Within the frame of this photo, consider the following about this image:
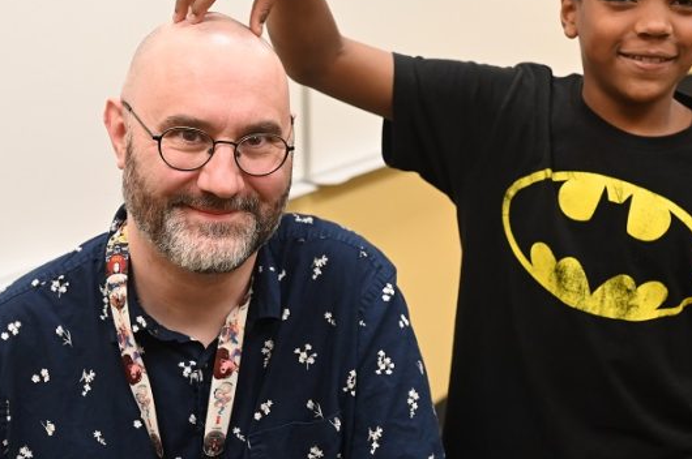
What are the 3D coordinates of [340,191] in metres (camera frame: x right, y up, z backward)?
(-0.02, 0.11, -3.54)

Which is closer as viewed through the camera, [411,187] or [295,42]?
[295,42]

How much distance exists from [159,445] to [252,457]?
0.11 metres

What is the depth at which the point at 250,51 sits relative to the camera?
134 centimetres

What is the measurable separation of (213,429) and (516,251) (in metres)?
0.48

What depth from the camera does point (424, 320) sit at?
157 inches

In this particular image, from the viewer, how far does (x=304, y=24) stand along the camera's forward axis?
155cm

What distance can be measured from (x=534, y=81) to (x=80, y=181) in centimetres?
126

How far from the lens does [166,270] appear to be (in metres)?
1.39

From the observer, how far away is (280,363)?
1434 millimetres

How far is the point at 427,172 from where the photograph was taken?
5.56ft

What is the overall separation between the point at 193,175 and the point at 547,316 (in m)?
0.53

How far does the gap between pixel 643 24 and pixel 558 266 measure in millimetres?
330

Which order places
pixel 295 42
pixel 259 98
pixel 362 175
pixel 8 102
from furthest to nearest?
pixel 362 175 > pixel 8 102 > pixel 295 42 > pixel 259 98

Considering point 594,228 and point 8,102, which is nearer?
point 594,228

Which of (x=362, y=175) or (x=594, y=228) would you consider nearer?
(x=594, y=228)

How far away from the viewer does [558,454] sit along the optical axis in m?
1.58

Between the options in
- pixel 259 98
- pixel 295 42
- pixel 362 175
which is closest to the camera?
pixel 259 98

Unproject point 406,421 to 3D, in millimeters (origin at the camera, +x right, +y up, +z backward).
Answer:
(75, -236, -1455)

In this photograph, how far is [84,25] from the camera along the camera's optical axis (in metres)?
2.52

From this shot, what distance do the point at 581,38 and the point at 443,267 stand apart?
256cm

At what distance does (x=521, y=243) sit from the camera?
1591mm

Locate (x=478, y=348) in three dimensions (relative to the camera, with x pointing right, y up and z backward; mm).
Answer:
(183, -165, -1635)
